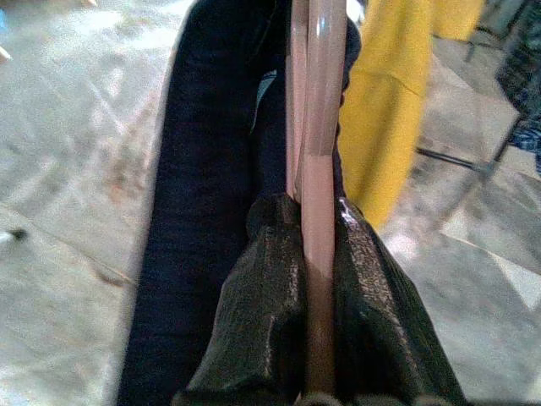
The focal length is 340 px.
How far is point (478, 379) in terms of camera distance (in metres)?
0.709

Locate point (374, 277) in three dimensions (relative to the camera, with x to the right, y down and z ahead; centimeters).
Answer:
(1.9, 1.4, 6.2)

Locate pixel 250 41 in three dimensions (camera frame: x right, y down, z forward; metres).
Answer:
(-0.009, -0.070, 0.152)

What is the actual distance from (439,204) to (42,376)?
3.356 feet

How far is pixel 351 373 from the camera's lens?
0.199ft

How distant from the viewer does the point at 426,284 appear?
82.4cm

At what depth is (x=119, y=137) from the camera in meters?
1.094

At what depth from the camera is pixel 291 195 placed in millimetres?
84

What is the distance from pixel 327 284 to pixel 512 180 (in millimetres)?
1152

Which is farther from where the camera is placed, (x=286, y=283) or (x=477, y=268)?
(x=477, y=268)

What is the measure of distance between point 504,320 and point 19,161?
4.512 ft

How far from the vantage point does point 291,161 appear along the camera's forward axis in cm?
8.7

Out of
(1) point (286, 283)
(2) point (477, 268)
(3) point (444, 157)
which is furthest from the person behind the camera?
(3) point (444, 157)

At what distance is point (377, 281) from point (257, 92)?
122 millimetres

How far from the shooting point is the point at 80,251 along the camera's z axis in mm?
862

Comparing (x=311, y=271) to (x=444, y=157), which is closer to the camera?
(x=311, y=271)

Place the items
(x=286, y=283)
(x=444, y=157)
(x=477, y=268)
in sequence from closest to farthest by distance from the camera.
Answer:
(x=286, y=283) < (x=477, y=268) < (x=444, y=157)

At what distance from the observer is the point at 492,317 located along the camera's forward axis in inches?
30.83

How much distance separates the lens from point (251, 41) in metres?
0.152

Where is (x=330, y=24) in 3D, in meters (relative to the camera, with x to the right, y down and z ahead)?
(0.012, -0.035, 0.069)

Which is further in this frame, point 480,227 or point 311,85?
point 480,227

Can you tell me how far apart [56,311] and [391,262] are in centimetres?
90.7

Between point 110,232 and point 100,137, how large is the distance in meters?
0.372
